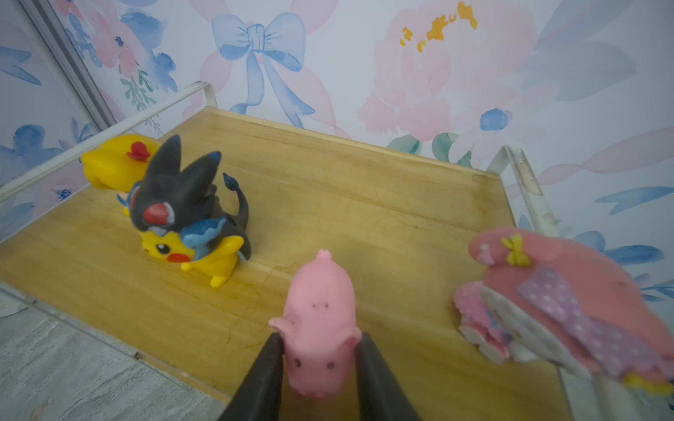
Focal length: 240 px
Operator: How big is the gap between the gripper tips and the shelves located at (x=364, y=204) in inches? Roughly is fine.
Robot: 4 in.
Operator: how much up/down does the arm need to go, in the gripper's own frame, to face the doll located at (x=113, y=164) straight on
(Unit: inches) Roughly is fine.
Robot: 2 in up.
Operator: distance from fingertips to the black-and-yellow toy located at (x=189, y=222) in inches? Roughly is fine.
Robot: 3 in.
Operator: how far away is the doll located at (x=113, y=164) from the camera in this shot
(Unit: inches) Roughly is fine.
Robot: 4 in.
Operator: Left or right: where is the doll located at (x=113, y=164) relative to the jaws?
Robot: Left.
